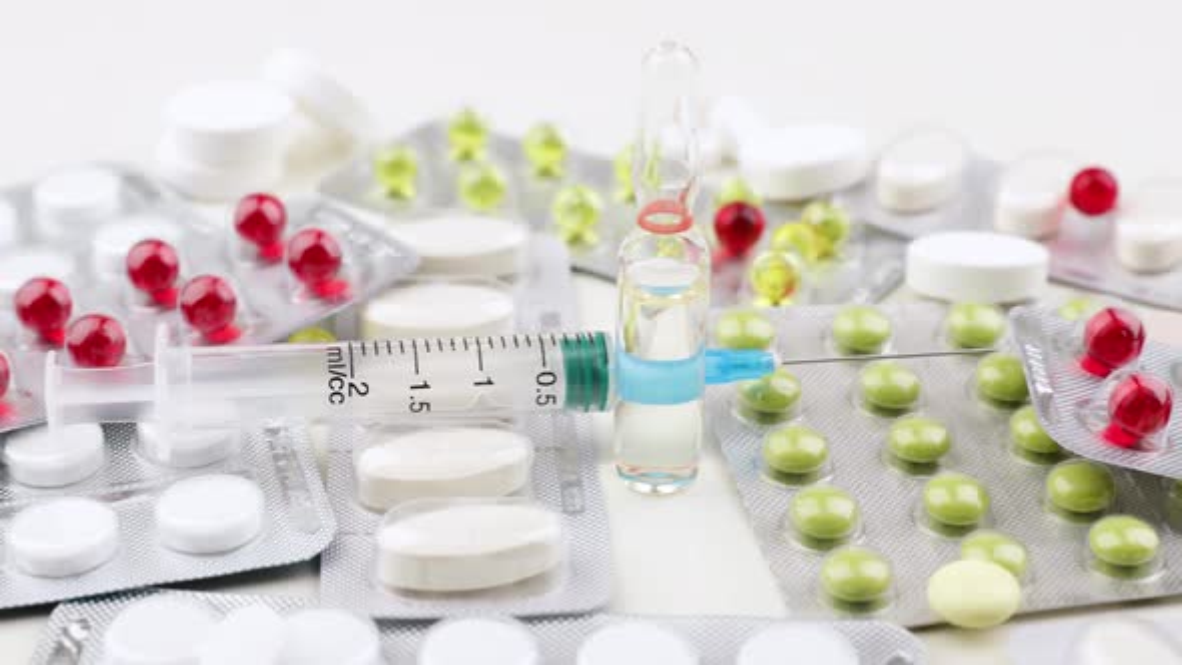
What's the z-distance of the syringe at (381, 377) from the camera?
It's 35.7 centimeters away.
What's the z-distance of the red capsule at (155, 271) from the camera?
It's 38.3 centimeters away.
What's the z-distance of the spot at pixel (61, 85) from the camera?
It's 47.2 centimeters away.
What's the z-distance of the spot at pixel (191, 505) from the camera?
It's 34.2 centimeters away.
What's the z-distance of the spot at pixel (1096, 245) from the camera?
It's 41.5 centimeters away.
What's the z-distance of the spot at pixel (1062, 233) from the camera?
It's 41.8 centimeters away.
